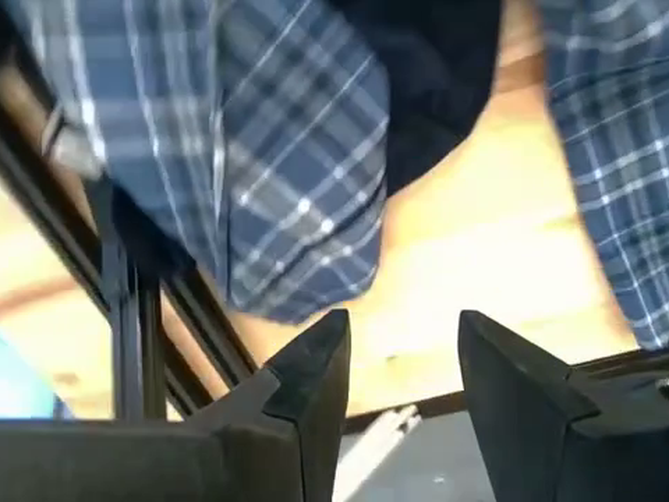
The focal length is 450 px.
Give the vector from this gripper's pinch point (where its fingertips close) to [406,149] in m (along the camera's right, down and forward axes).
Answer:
(0.024, -0.080, 0.156)

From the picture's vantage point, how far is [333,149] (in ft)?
0.831

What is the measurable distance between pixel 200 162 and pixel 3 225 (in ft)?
0.645

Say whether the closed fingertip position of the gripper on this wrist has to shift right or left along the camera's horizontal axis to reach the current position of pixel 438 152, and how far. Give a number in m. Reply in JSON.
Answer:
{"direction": "right", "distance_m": 0.044}

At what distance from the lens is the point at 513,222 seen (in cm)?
30.1

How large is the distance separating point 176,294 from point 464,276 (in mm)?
214

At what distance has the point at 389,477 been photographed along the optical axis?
43.5cm

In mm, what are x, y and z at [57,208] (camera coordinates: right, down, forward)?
(-193, -30, 330)

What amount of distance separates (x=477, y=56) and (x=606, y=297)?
20.6cm

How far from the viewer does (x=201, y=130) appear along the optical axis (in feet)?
0.787

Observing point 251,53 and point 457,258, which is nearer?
point 251,53

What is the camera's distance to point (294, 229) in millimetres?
281

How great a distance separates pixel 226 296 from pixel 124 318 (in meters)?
0.063

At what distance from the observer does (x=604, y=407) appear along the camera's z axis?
0.059 metres

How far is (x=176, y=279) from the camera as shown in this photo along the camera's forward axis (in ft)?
1.099

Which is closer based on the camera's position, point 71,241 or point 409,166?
point 409,166

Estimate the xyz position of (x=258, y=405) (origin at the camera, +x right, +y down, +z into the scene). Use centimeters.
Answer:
(-1.0, 2.1, 6.2)

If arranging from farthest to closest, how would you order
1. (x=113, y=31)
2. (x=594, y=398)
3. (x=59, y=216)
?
(x=59, y=216) > (x=113, y=31) > (x=594, y=398)

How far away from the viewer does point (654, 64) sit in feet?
0.745

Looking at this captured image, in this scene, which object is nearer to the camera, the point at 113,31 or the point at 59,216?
the point at 113,31

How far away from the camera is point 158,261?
29.0 centimetres

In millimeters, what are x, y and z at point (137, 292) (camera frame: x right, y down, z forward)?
(-122, 26, 289)

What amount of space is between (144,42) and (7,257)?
23.0cm

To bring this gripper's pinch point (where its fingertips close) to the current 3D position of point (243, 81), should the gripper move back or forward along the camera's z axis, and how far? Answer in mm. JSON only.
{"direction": "forward", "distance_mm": 124}

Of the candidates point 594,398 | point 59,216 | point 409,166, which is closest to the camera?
point 594,398

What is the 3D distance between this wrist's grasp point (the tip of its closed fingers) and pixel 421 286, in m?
0.230
